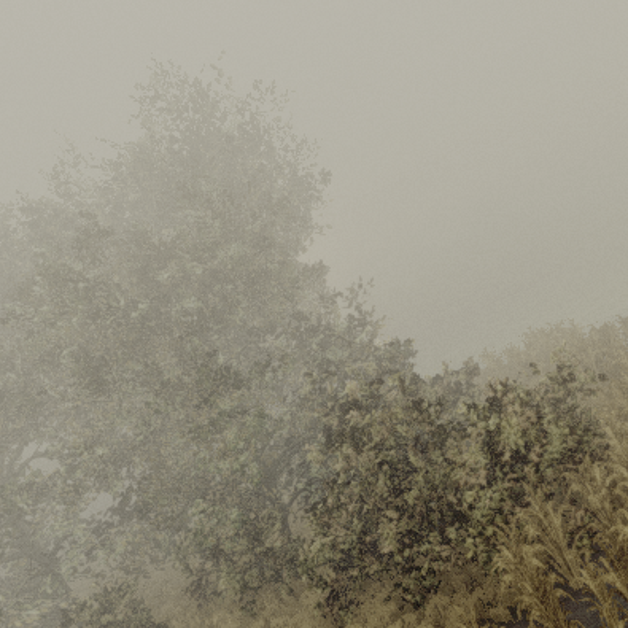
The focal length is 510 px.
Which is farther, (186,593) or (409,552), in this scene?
(186,593)

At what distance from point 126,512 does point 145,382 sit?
24.6 ft

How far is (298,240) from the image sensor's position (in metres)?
19.2

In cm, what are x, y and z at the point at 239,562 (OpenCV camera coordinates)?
(-190, 667, 1406)

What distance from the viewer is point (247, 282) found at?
52.2 ft

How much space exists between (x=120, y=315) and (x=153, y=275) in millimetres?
1955

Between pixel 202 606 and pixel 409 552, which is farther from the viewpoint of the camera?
pixel 202 606

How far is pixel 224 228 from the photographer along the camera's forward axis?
1543 cm

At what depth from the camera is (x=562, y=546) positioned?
8.44 m

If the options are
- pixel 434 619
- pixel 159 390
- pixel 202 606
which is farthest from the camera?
pixel 202 606

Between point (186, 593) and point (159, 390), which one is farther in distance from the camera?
point (186, 593)

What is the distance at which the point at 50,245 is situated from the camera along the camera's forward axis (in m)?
15.6

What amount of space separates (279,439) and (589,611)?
12151 mm

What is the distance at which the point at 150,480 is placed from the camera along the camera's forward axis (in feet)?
57.4

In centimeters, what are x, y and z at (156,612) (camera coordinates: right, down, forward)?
(-531, 1042, 1864)

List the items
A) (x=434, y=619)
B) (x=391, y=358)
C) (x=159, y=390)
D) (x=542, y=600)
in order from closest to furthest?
(x=542, y=600) < (x=434, y=619) < (x=159, y=390) < (x=391, y=358)

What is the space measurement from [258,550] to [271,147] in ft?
45.7

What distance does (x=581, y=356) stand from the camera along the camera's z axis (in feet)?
57.3
